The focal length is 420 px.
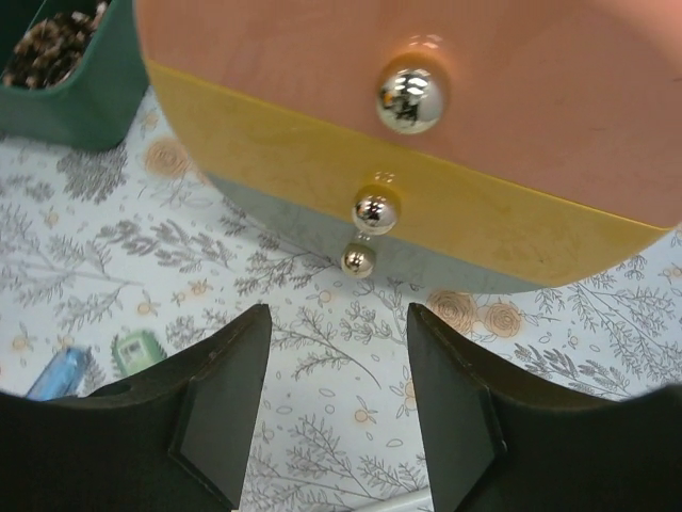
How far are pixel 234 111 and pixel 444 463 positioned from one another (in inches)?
5.85

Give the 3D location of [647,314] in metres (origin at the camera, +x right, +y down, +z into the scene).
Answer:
(0.243, 0.042, 0.328)

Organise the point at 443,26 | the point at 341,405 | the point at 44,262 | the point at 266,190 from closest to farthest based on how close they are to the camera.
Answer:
the point at 443,26, the point at 266,190, the point at 341,405, the point at 44,262

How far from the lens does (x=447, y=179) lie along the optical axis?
6.58 inches

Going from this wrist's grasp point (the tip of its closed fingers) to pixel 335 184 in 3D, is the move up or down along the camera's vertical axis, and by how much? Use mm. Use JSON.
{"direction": "up", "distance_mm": 55}

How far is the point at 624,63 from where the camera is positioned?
4.13 inches

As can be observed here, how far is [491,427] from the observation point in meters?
0.066

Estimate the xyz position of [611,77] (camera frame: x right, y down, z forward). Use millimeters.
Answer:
(71, -48, 109)

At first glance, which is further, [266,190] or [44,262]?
[44,262]

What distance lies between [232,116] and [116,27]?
0.199m

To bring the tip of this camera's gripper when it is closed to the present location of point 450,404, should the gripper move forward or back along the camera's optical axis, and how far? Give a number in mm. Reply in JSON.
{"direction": "back", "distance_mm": 58}

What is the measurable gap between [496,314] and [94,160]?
1.140 feet

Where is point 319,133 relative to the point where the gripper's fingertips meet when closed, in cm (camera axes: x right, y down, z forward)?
(-0.8, -7.0, 1.8)

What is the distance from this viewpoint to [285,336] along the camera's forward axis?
1.010ft

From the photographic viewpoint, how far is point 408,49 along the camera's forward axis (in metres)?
0.121

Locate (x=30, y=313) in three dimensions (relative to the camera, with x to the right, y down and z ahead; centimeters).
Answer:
(-22.8, 3.8, 30.4)

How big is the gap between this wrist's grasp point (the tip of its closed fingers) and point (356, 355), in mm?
166

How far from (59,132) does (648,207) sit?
37.3 cm

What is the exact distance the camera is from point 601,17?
99 mm

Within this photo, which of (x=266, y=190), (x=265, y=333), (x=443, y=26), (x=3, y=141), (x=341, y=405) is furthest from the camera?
(x=3, y=141)

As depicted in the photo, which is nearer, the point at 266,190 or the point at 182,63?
the point at 182,63

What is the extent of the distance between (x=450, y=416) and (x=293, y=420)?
0.726ft

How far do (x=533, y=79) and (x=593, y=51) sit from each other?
1.5 centimetres

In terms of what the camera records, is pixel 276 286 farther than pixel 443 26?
Yes

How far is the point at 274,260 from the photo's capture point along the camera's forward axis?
0.325 meters

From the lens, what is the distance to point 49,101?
0.897ft

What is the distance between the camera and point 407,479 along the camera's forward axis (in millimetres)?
283
